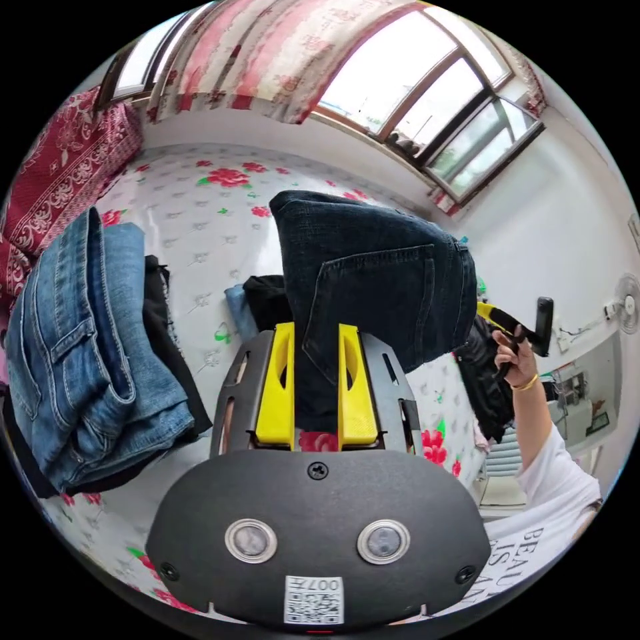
the spot at (465, 352) depth ... 72.0 centimeters
distance from camera to the spot at (381, 193) ... 150.6 centimeters
nearer of the spot at (216, 224) and the spot at (471, 243) ... the spot at (216, 224)
